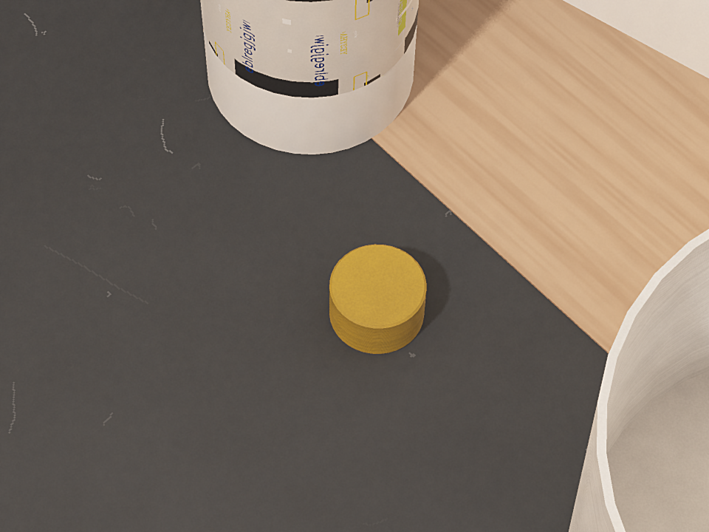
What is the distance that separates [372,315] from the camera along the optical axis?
2.307 ft

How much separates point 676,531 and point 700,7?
0.720 feet

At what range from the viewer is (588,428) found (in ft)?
2.313

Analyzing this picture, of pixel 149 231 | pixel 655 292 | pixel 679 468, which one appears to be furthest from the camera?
pixel 149 231

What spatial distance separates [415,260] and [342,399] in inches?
2.39

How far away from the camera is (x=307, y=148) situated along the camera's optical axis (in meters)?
0.763

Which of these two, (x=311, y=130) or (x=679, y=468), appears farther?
(x=311, y=130)

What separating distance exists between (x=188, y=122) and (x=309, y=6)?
11.2cm

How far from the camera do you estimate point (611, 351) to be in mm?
591

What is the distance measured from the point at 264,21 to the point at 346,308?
0.370ft

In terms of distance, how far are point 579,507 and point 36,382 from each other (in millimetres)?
219

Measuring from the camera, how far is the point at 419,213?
0.753 meters

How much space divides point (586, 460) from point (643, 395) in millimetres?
84

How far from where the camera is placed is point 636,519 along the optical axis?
68.1 cm

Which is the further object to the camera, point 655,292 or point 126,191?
point 126,191

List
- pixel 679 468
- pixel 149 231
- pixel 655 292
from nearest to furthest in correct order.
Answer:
pixel 655 292 < pixel 679 468 < pixel 149 231

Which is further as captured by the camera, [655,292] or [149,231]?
[149,231]

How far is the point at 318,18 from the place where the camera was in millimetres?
689

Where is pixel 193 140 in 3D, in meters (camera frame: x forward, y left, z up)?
(0.770, 0.067, 0.052)

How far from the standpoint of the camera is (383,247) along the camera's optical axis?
0.719 m

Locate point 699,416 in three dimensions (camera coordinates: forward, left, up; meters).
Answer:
(0.703, -0.131, -0.057)

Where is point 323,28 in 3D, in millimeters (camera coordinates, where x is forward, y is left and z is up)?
(694, 12, 89)

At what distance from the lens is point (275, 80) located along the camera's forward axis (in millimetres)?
725
